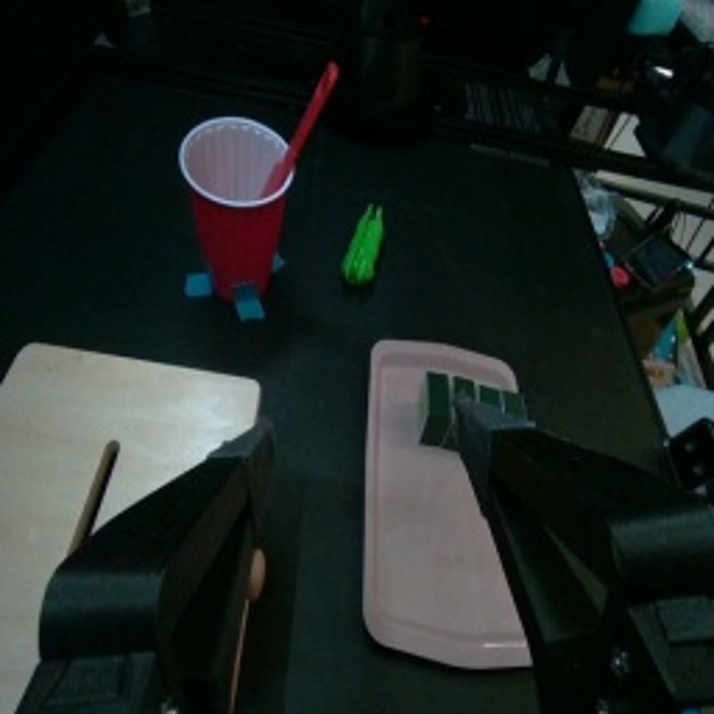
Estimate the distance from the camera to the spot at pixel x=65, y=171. Looks like 54.9 centimeters.
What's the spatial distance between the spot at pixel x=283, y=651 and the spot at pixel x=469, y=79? Looks like 81.8 centimeters.
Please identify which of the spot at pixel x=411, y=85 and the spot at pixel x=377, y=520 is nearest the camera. the spot at pixel x=377, y=520
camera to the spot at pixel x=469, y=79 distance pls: It's 84.3 centimeters away.
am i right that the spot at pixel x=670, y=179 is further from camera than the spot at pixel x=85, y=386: yes
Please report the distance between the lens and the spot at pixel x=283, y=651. Approximately 32.5 centimeters.
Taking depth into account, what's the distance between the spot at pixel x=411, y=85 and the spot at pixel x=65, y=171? Just about 50.1 centimeters.
